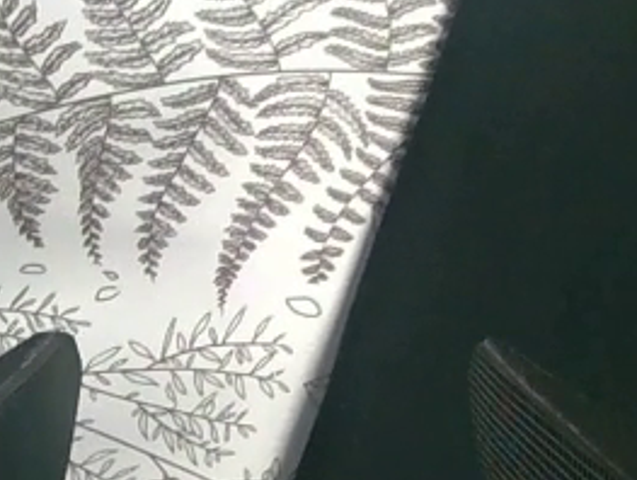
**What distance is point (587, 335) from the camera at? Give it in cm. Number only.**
25.2

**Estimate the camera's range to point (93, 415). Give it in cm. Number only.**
21.2

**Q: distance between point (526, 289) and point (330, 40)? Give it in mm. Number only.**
83

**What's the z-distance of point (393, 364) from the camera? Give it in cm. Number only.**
23.3

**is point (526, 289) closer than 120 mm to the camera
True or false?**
false

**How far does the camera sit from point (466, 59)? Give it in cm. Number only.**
21.2

